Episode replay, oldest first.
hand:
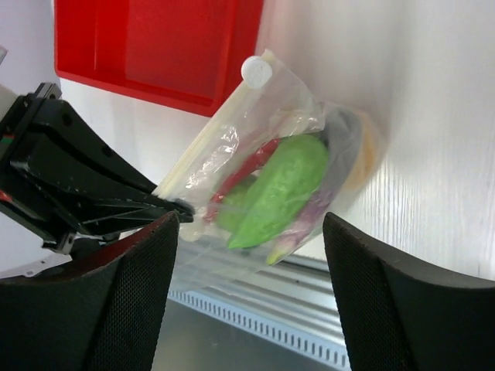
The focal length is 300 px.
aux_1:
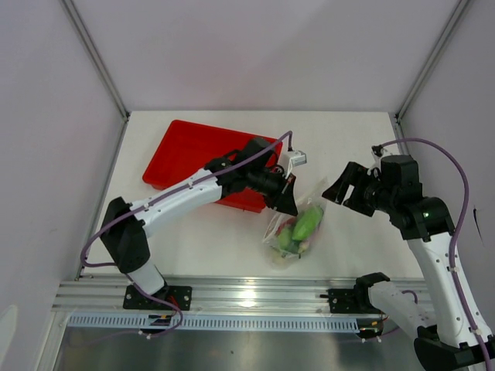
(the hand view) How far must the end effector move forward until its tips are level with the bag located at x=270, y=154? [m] 0.082 meters
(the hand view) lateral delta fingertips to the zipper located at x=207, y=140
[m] 0.028 meters to the left
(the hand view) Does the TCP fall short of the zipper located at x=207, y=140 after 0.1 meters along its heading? No
